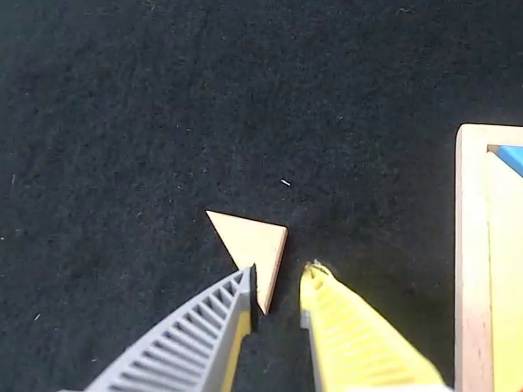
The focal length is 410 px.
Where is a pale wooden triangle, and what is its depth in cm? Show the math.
Position in the image: (251, 245)
Edge pixels: (235, 263), (288, 233)
Size in pixels = sqrt((288 - 235)**2 + (263 - 233)**2) = 61 px
Real size ~ 2.4 cm
Depth = focal length * real size / size in pixels = 410 * 2.4 / 61 = 16.1 cm
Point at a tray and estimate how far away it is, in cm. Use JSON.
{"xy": [469, 264], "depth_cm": 15.2}
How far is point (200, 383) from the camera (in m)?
0.08
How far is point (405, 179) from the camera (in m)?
0.17
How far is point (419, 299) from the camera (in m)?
0.15
